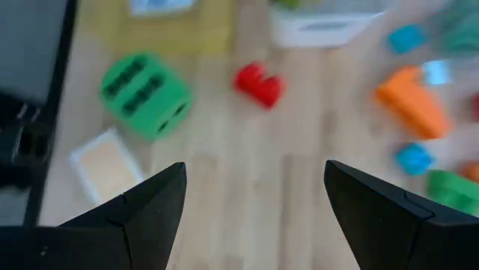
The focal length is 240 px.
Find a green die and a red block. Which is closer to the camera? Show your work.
Green die: at (144, 94), depth ~ 26.2 cm
Red block: at (257, 85), depth ~ 31.0 cm
Compare the depths: 26.2 < 31.0
Answer: green die
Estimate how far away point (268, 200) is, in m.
0.32
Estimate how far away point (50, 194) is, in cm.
32.3
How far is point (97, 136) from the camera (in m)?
0.33
